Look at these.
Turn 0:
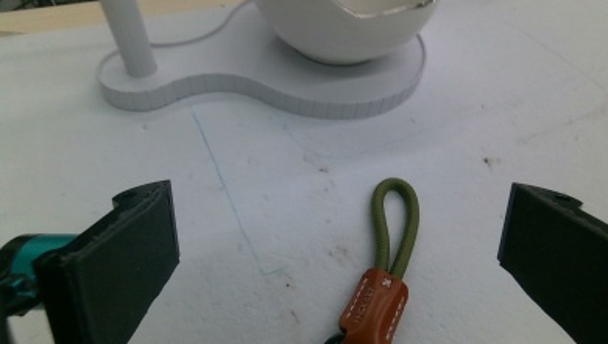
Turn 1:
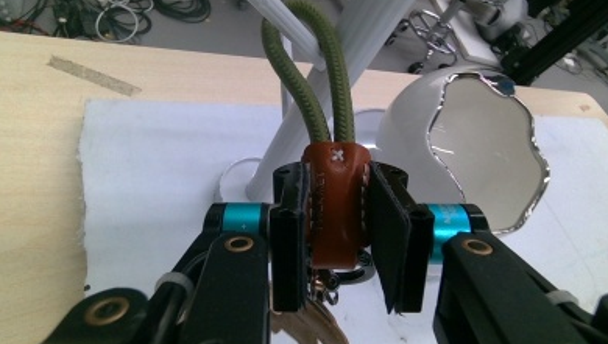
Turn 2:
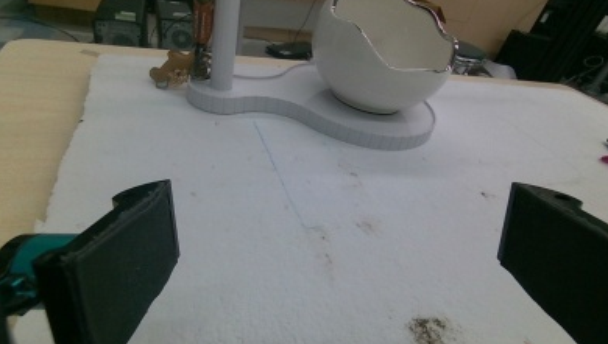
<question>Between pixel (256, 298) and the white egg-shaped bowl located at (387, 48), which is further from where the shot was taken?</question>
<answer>The white egg-shaped bowl located at (387, 48).</answer>
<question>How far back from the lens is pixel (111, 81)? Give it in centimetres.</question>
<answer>30.3 centimetres.</answer>
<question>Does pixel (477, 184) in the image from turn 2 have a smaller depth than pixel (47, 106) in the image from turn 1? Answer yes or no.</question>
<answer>No.</answer>
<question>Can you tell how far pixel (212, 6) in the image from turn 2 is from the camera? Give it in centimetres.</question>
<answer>26.6 centimetres.</answer>
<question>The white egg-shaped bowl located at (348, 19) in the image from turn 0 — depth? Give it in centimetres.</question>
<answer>19.9 centimetres.</answer>
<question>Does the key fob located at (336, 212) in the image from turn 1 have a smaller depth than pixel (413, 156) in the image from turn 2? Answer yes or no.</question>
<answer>Yes.</answer>
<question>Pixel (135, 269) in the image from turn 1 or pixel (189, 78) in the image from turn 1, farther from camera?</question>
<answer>Pixel (189, 78) in the image from turn 1.</answer>
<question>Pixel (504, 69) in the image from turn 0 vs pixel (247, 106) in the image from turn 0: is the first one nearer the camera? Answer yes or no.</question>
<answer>No.</answer>
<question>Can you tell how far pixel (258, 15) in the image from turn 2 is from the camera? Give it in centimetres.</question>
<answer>232.8 centimetres.</answer>
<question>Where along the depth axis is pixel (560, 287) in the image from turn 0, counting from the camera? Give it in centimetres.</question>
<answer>7.6 centimetres.</answer>
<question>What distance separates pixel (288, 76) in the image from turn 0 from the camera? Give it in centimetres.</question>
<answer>24.6 centimetres.</answer>
